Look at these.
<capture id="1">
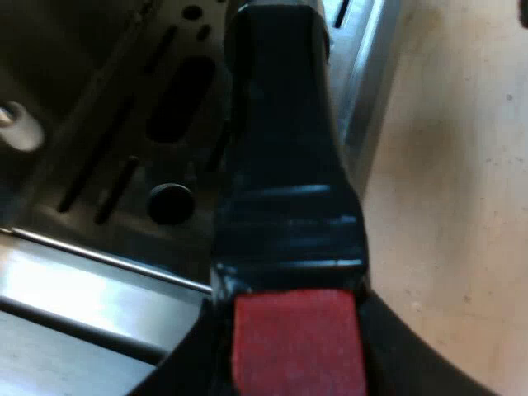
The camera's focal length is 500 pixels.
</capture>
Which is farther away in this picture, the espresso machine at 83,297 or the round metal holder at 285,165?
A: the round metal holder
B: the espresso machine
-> B
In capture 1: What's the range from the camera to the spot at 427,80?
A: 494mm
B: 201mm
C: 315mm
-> C
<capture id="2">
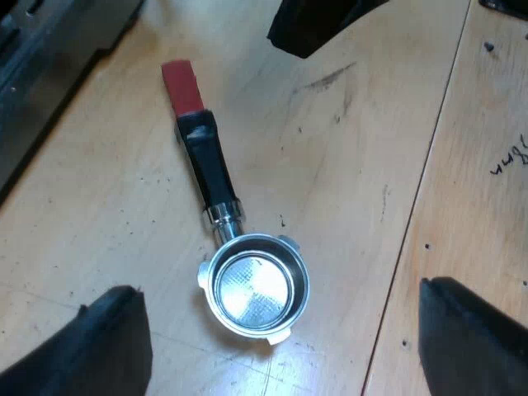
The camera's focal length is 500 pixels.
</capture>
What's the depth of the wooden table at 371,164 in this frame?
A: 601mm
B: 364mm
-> B
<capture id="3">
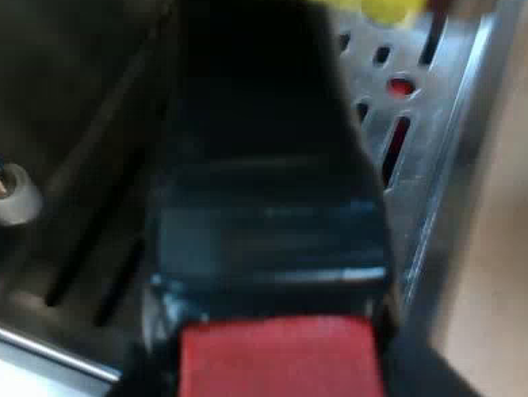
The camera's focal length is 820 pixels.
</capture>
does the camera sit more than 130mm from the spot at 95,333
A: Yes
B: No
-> A
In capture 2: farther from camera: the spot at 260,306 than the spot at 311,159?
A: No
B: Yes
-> A
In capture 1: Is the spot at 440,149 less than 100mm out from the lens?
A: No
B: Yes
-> A
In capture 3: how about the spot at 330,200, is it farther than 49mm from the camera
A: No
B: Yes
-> B
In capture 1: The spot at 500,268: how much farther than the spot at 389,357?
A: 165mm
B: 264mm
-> A
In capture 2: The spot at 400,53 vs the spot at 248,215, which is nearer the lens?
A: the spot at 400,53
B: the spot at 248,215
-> B
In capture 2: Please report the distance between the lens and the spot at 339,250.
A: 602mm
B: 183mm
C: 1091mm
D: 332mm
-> D
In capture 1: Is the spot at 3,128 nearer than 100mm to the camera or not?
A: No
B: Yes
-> A
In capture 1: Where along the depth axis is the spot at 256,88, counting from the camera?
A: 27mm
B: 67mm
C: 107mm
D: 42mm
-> C
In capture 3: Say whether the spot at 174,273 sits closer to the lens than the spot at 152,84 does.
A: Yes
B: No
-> A
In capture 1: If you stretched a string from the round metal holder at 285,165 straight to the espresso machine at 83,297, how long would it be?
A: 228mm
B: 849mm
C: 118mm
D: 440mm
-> C
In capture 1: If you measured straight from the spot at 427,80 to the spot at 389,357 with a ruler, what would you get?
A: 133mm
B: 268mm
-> B
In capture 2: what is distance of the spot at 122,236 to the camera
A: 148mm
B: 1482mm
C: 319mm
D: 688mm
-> C
